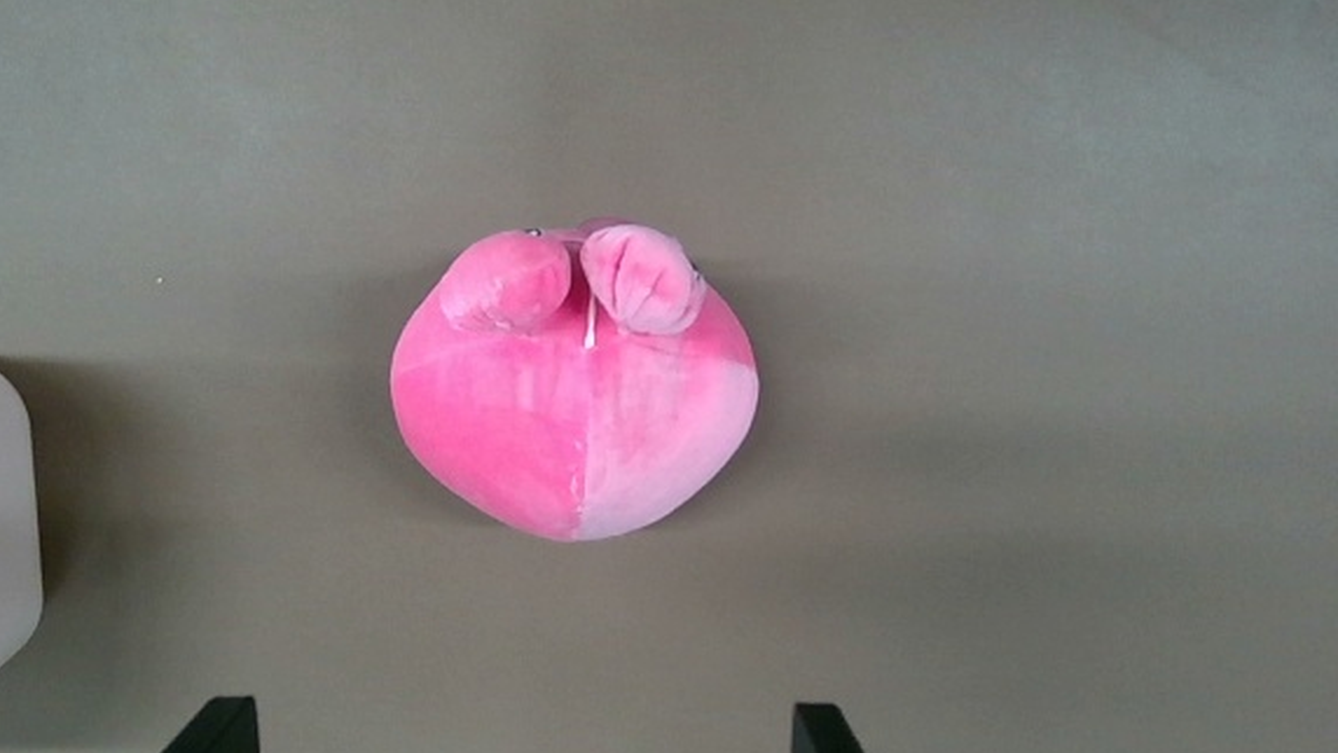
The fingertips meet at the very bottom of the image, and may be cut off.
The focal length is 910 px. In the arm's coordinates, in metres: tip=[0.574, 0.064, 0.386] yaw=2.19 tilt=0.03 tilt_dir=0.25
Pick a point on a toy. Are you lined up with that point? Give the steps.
Toy: pixel (578, 384)
Where the gripper would land: (572, 446)
Offset right in the picture ≈ 0.003 m
Offset up in the picture ≈ 0.028 m
Picture right, in the arm's axes = (cos(yaw), sin(yaw)) = (cos(2.19), sin(2.19)) = (-0.580, 0.814)
Picture up, in the arm's axes = (-sin(yaw), cos(yaw)) = (-0.814, -0.580)
Move = offset right · picture right + offset up · picture up = 0.003 · (-0.580, 0.814) + 0.028 · (-0.814, -0.580) = (-0.025, -0.014) m
Goal = tip + move = (0.574, 0.064) + (-0.025, -0.014) = (0.549, 0.050) m
Length of the move = √((-0.025)² + (-0.014)²) = 0.029 m
Lined up (within 0.02 m)? 0.029 ≥ 0.02, so no
